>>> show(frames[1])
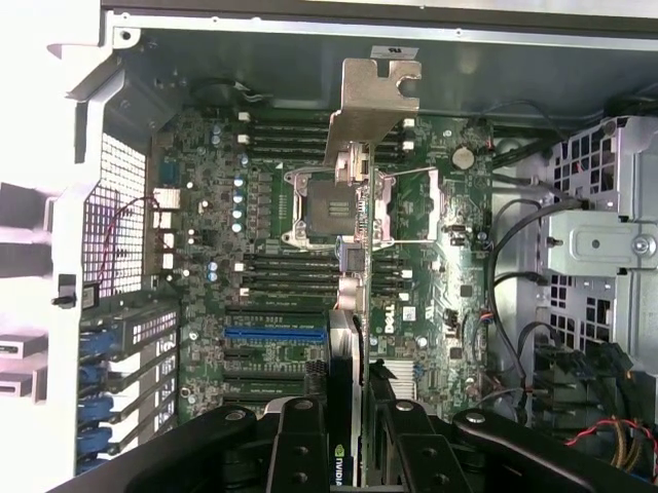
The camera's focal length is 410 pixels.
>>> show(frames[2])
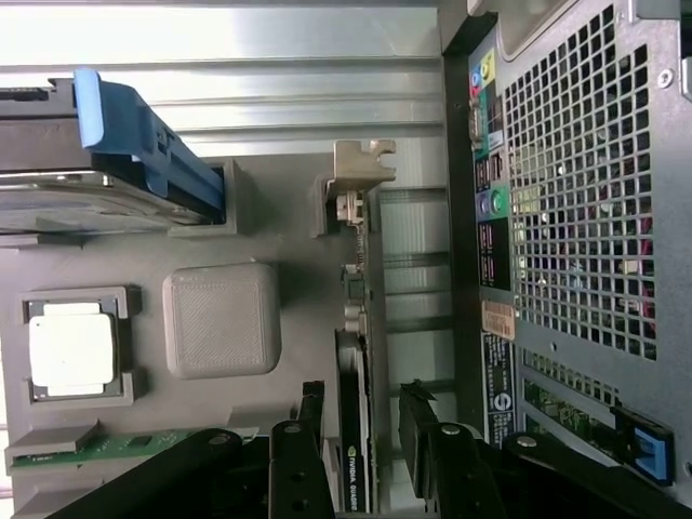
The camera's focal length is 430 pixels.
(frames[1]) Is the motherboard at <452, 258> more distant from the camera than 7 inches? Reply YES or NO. YES
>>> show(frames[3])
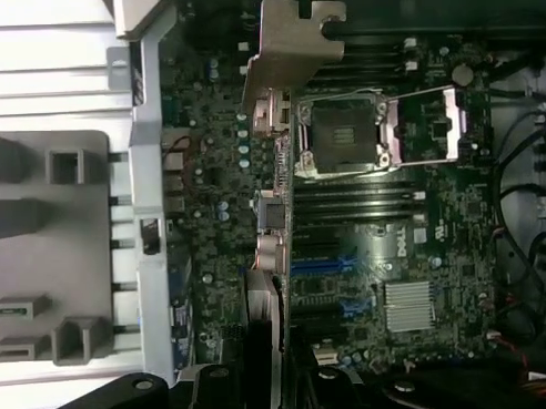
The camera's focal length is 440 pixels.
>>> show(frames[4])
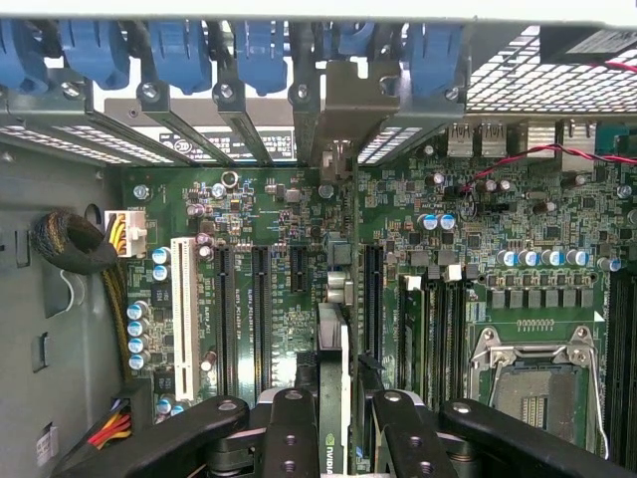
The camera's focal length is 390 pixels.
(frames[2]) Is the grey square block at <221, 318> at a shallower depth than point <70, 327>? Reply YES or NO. YES
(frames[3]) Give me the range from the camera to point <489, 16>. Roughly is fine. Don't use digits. fifteen inches
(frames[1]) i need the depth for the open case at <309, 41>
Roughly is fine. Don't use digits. nine inches
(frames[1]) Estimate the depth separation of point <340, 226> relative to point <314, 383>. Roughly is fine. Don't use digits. nine inches
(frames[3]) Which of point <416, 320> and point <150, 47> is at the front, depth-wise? point <150, 47>
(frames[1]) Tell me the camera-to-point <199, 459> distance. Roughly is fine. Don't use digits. three inches
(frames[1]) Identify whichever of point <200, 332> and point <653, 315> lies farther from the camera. point <200, 332>
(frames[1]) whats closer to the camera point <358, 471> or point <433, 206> point <358, 471>
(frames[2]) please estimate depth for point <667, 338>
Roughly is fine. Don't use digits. five inches
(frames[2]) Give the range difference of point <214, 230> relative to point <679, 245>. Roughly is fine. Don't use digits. four inches
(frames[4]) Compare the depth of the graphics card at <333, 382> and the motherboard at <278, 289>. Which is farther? the motherboard
